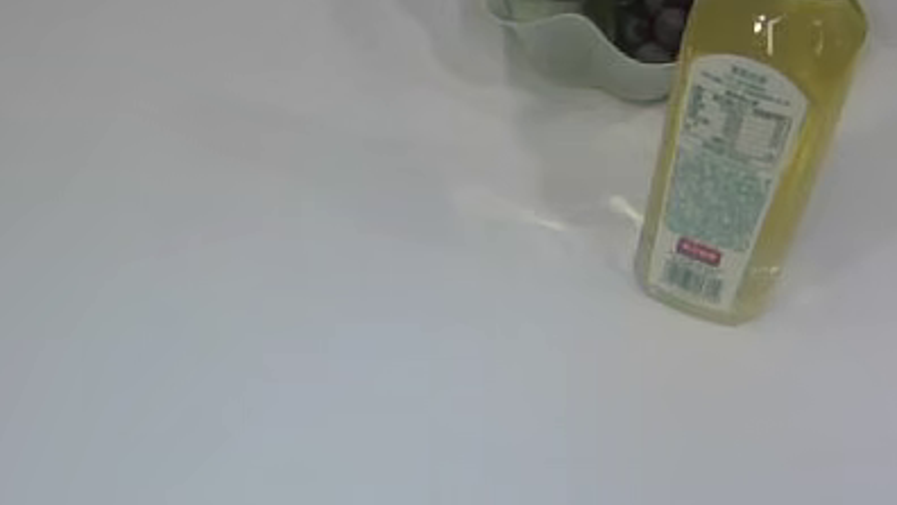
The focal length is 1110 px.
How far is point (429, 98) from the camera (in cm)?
54.2
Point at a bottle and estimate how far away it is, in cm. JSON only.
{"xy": [775, 30], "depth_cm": 35.8}
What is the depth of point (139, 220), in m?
0.474
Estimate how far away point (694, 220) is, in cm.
43.0
